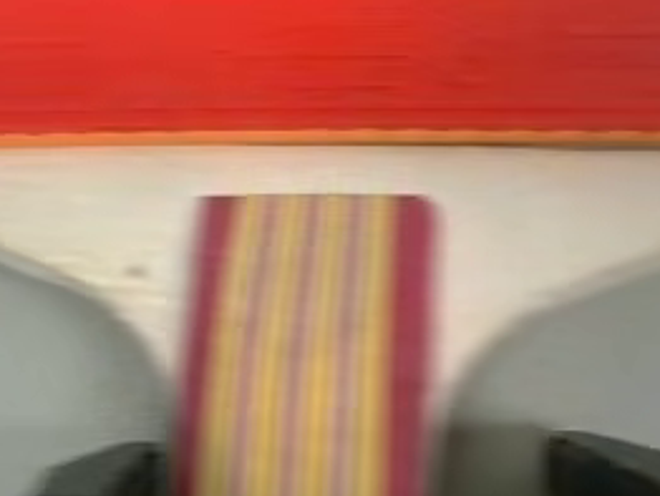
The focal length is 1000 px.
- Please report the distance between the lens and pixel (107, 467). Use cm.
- Roughly 8.6 centimetres from the viewpoint.
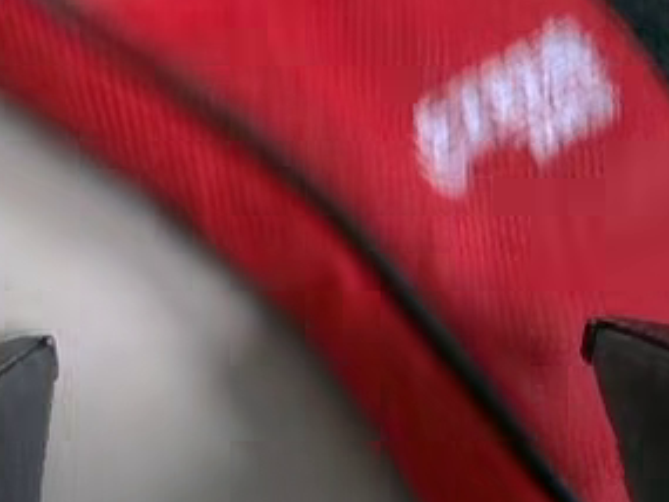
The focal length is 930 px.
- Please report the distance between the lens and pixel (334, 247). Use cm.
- Roughly 11.1 centimetres from the viewpoint.
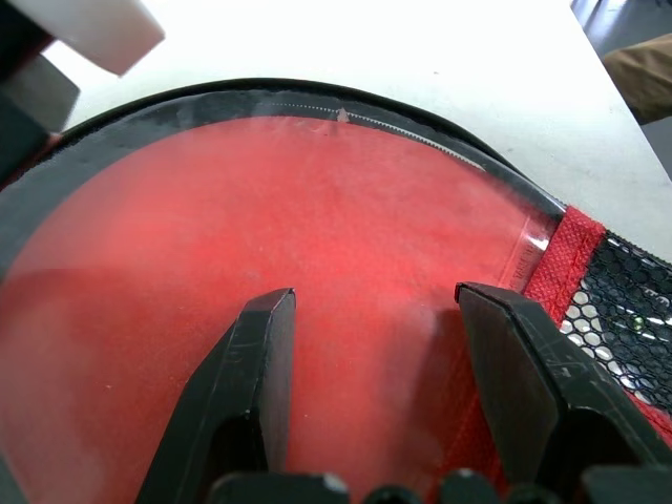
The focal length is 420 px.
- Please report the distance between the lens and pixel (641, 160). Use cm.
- Roughly 17.1 centimetres from the viewpoint.
